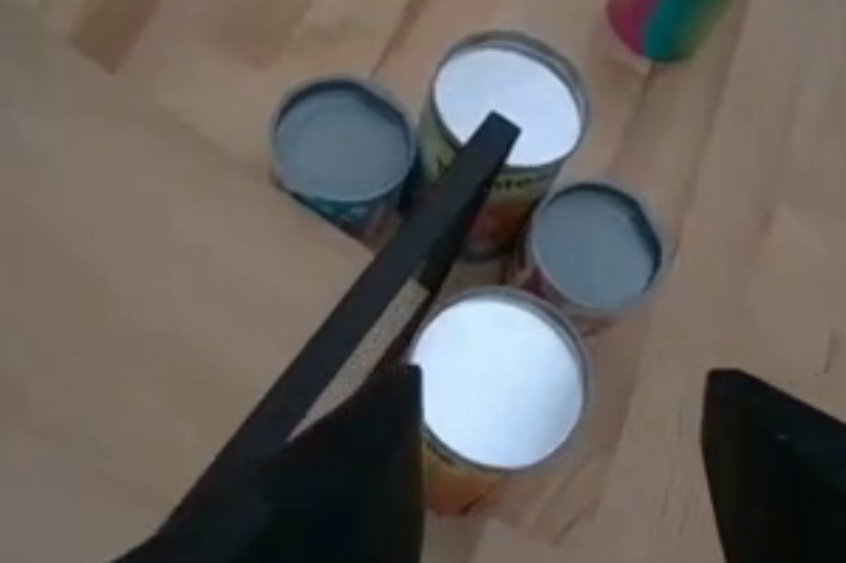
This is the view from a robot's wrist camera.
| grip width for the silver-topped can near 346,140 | 6.6 cm |
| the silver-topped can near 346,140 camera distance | 40.9 cm |
